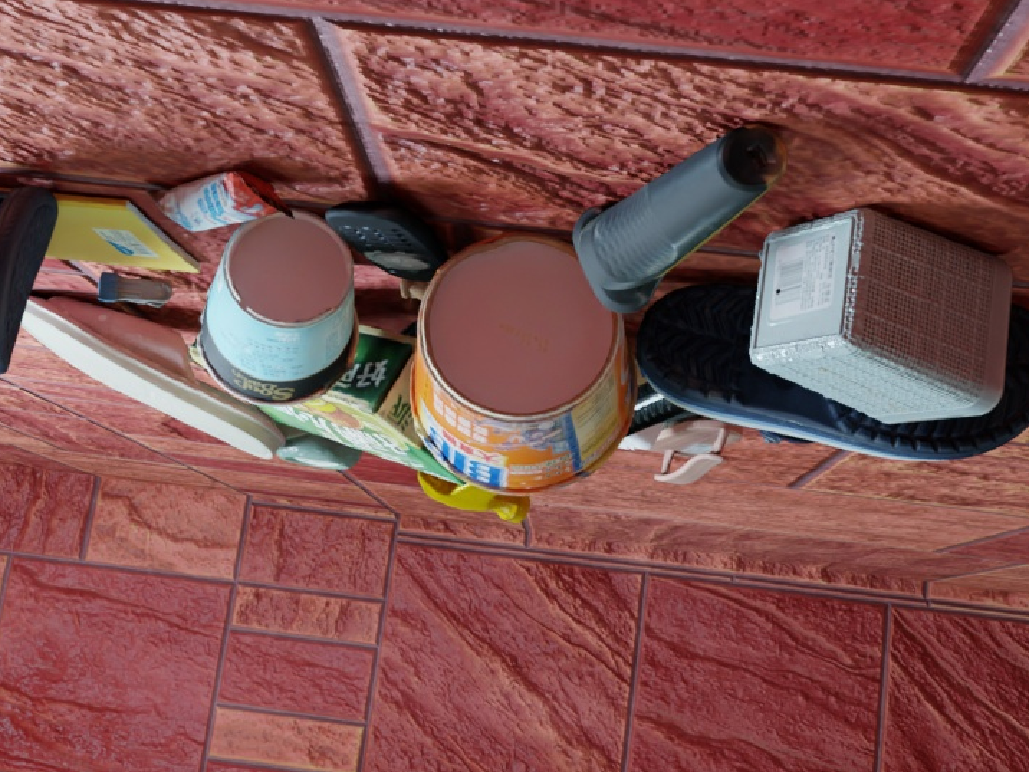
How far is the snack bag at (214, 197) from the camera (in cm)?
76.9
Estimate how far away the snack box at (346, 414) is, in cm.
99.2
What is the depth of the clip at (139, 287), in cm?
103.5
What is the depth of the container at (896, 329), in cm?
71.4
